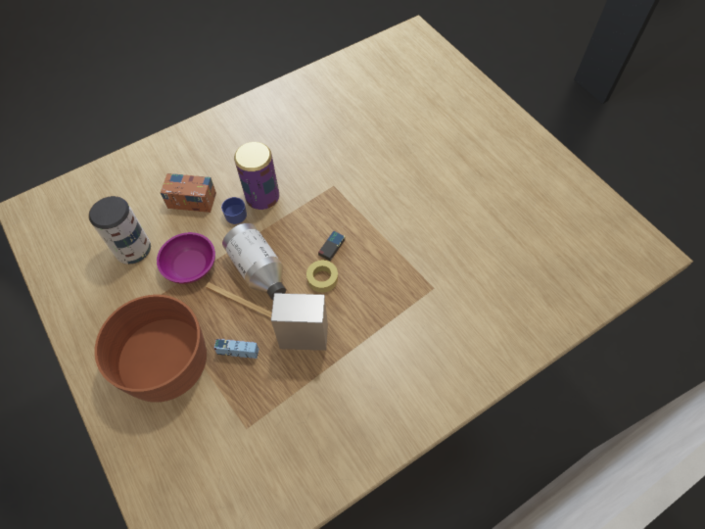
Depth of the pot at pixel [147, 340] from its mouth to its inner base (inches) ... 2.8 in
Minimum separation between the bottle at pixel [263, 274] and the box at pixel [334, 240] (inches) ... 2.9 in
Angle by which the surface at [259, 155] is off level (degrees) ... 0 degrees
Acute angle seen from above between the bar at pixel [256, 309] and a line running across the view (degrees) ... 27 degrees
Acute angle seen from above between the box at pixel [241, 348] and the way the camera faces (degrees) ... 83 degrees
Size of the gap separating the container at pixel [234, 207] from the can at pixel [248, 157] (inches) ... 0.3 in
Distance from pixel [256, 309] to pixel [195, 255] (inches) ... 6.4 in
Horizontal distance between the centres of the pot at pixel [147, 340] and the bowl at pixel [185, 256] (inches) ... 7.1 in
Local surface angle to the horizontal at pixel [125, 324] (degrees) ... 84 degrees
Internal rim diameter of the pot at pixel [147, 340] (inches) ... 5.9 in
